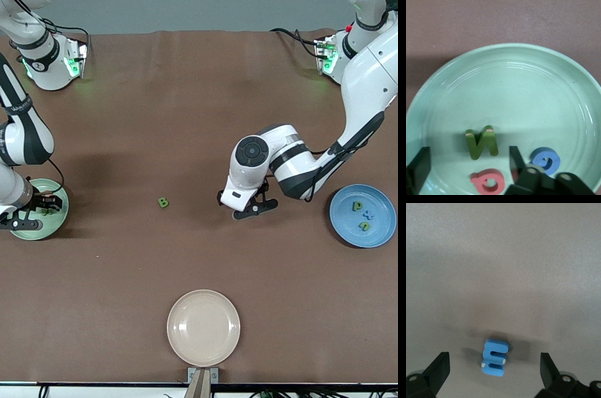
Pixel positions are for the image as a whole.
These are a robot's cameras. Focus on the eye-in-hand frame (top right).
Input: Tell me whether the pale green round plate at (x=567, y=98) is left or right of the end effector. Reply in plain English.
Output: From the hand's current position, the pale green round plate at (x=567, y=98) is to the right.
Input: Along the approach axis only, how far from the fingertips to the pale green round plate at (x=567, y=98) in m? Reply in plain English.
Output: Ignoring sideways offset, the pale green round plate at (x=567, y=98) is ahead of the fingertips along the approach axis by 0.008 m.
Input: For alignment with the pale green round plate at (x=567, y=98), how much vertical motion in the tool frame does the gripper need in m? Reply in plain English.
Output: Relative to where the jaws point in the wrist view, the pale green round plate at (x=567, y=98) is 0.051 m up.
